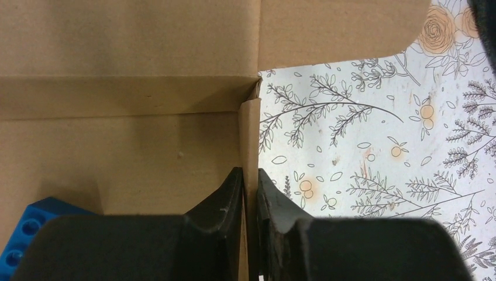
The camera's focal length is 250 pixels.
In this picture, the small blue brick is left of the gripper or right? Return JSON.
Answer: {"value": "left"}
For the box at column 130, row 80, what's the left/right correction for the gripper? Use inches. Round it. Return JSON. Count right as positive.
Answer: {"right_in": -2}
